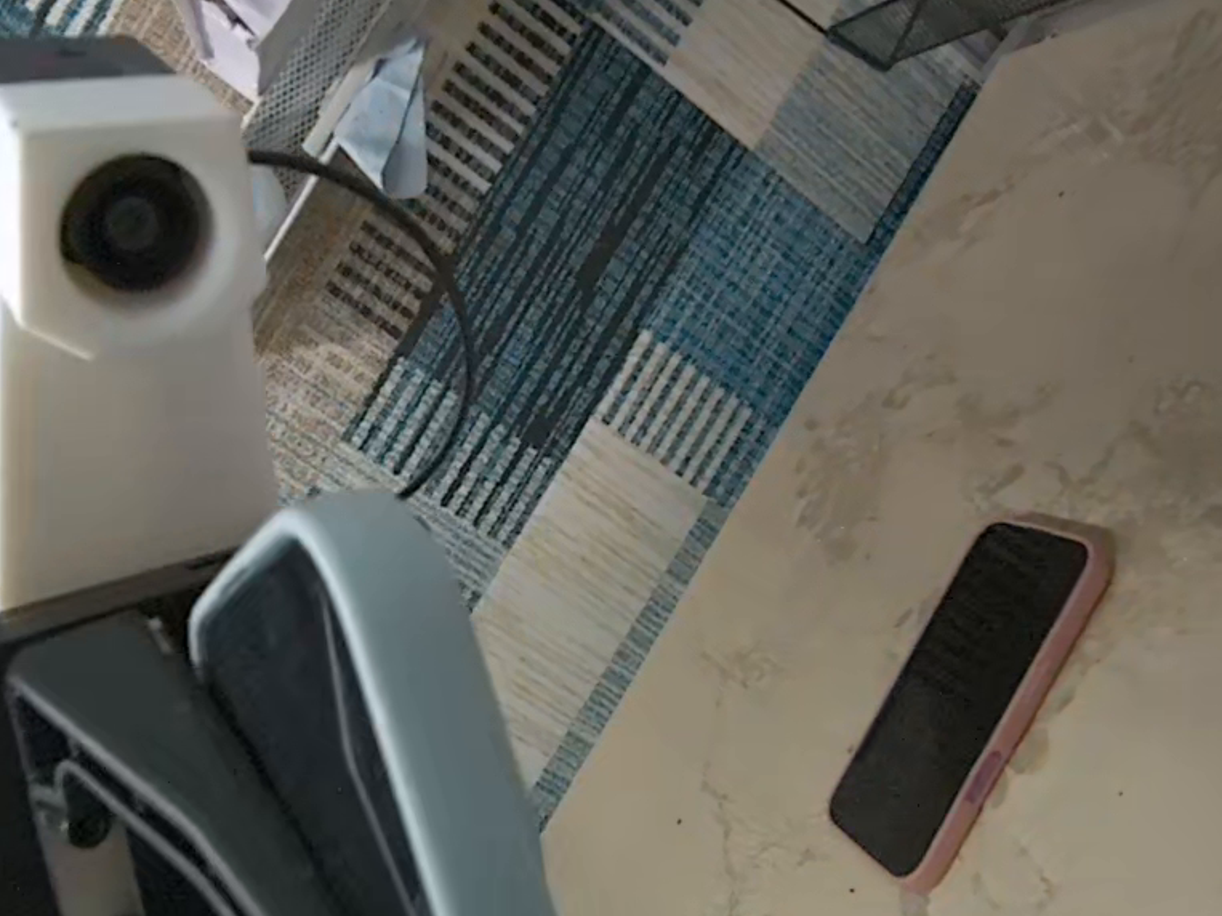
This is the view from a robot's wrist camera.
length the pink-edged phone please
Roughly is fine. 15 centimetres
